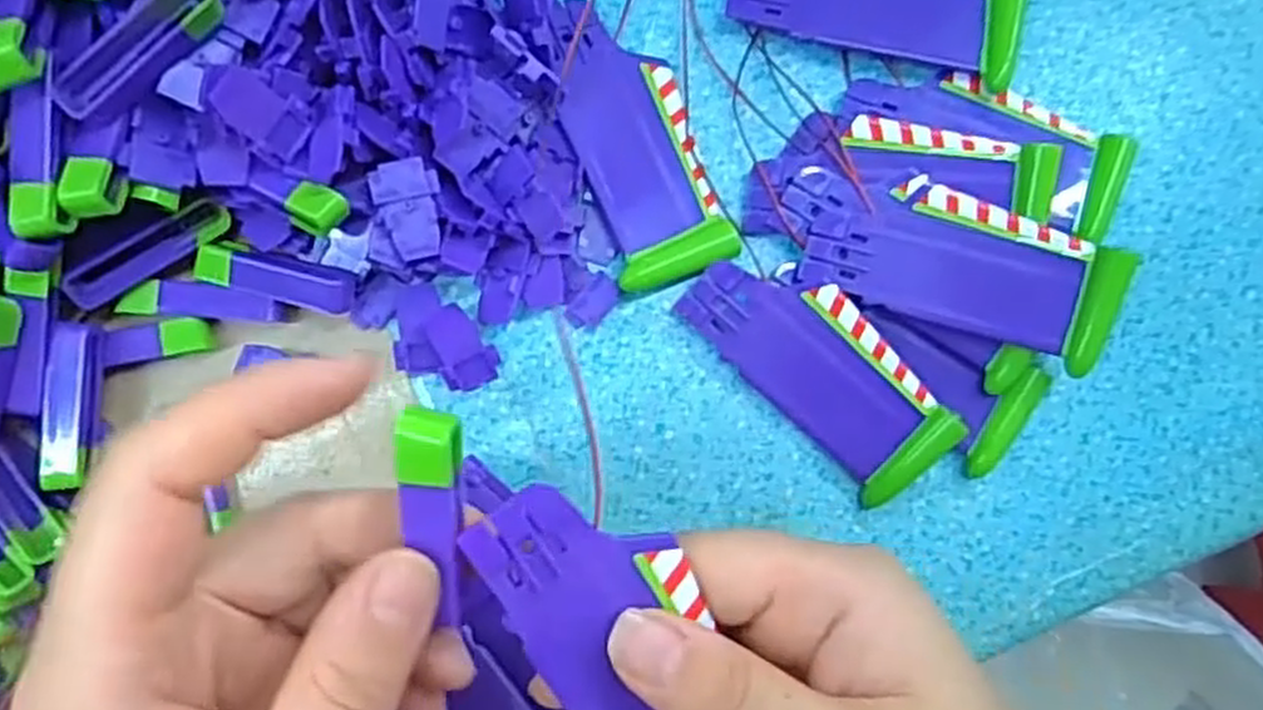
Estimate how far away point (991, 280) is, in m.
0.265
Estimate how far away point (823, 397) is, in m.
0.271
